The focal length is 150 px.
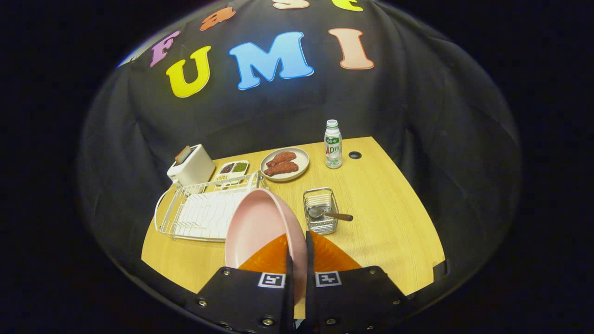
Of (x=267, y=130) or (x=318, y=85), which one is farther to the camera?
(x=267, y=130)

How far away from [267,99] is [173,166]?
1.765 feet

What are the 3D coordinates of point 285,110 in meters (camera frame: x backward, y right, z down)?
(-0.640, -0.074, -0.331)

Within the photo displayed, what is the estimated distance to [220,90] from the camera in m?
0.54

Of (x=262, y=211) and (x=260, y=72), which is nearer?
(x=262, y=211)

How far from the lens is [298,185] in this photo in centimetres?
52.9

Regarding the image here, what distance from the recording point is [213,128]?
67.1cm

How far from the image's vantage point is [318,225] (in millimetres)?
352

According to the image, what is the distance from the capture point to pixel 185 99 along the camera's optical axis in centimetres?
52.6

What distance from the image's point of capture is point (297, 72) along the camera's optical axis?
511 millimetres

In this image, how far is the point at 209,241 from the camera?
0.36 meters

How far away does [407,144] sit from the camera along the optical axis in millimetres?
708

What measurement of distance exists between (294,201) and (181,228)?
1.509ft

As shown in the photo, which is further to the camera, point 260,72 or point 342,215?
point 260,72

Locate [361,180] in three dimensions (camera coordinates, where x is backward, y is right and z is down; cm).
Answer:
(-49.2, 20.7, 2.8)

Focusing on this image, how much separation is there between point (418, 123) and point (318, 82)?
1.780 feet

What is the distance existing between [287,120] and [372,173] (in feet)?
1.51

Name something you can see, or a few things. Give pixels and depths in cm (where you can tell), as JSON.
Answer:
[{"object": "white wire dish rack", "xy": [204, 211]}, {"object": "small wire basket", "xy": [319, 210]}, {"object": "wooden table", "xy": [390, 218], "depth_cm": 34.7}, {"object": "drink bottle", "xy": [332, 144], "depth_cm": 48.7}, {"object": "white toaster", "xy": [191, 166], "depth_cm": 51.6}, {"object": "pink plate", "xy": [260, 227]}]
